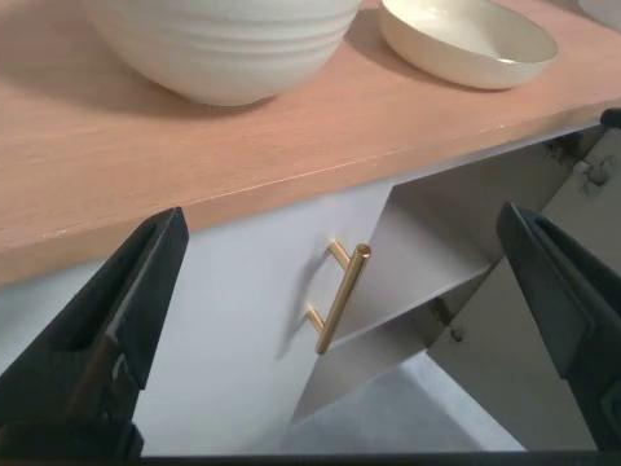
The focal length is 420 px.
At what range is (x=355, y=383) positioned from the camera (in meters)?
0.808

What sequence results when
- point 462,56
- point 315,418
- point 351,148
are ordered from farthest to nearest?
point 315,418 > point 462,56 > point 351,148

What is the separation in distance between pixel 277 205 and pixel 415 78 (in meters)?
0.166

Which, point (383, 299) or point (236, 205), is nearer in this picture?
point (236, 205)

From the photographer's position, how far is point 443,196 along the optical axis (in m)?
0.754

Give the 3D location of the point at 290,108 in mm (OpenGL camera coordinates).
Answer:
(-10, 66, -226)

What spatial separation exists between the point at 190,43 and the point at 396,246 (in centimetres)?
56.4

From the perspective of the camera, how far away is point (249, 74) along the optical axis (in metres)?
0.184

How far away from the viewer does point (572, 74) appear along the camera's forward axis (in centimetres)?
36.6

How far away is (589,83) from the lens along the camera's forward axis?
0.358 metres

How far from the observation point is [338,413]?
88.2cm

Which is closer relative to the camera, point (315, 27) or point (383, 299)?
point (315, 27)

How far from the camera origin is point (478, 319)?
0.756 metres

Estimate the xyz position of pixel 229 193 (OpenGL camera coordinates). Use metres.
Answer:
(-0.032, 0.016, -0.168)

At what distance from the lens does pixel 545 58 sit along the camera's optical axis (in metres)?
0.321

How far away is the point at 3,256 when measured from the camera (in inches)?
5.12

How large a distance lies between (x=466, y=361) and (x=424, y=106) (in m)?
0.689

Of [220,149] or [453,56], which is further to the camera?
[453,56]

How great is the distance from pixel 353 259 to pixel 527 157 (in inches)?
17.29

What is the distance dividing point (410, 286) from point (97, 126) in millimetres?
531

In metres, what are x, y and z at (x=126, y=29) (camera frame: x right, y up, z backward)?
(-0.075, 0.084, -0.174)

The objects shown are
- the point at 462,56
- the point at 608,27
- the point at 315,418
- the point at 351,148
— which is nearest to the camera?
the point at 351,148

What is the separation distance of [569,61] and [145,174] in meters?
0.406
